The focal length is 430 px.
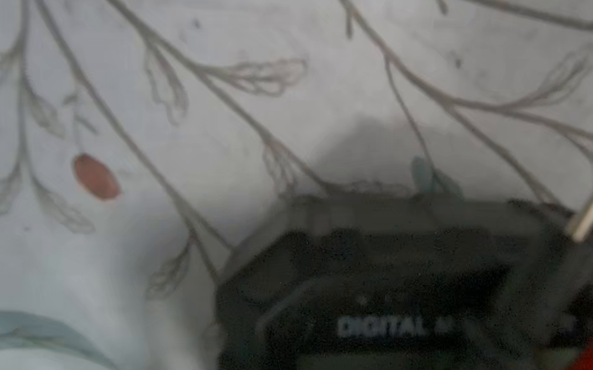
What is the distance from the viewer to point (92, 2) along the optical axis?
0.08 m

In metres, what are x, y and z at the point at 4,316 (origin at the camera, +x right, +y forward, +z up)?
(-0.053, 0.093, -0.024)

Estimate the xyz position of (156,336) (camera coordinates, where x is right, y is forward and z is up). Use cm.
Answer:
(-2.7, 9.2, -2.9)

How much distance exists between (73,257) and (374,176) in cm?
5.6

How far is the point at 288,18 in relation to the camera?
75 millimetres

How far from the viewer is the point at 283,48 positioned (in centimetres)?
7.6

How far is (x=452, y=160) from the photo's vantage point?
0.255ft

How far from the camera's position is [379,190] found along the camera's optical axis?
8.0 cm

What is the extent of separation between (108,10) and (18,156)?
0.03 m

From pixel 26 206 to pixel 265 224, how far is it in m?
0.04

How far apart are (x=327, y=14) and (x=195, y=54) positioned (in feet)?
0.07

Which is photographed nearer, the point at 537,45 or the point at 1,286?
the point at 537,45

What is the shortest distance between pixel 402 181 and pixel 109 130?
1.99 inches

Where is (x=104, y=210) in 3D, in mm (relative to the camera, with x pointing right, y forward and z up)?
(-33, 86, -5)

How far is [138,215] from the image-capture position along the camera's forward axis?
0.282 feet

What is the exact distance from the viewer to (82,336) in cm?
9.3

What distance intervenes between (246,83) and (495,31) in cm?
4.3

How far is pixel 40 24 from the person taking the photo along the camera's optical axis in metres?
0.08

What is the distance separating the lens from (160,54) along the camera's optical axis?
0.08 meters
